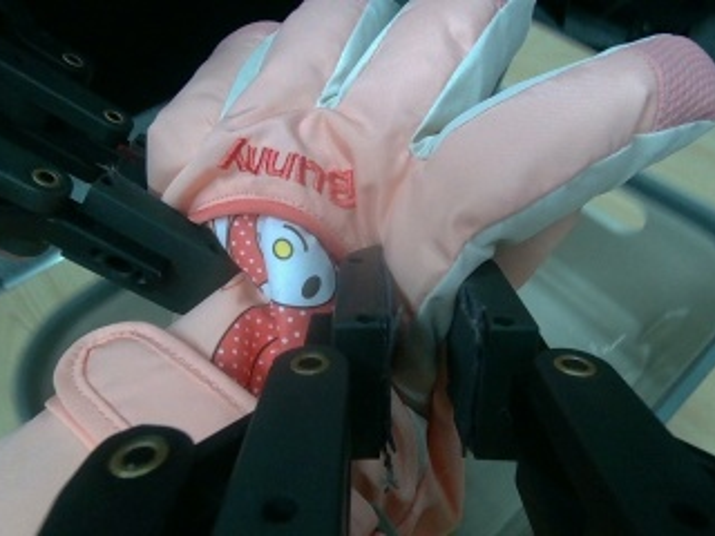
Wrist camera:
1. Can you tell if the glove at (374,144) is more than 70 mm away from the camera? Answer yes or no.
Yes.
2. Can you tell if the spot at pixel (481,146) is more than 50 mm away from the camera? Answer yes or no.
Yes.
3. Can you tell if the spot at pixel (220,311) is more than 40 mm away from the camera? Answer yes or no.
Yes.
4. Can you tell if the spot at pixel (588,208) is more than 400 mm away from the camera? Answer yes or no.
No.
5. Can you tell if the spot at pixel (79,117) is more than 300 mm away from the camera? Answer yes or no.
No.
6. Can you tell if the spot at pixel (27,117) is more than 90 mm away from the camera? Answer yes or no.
Yes.
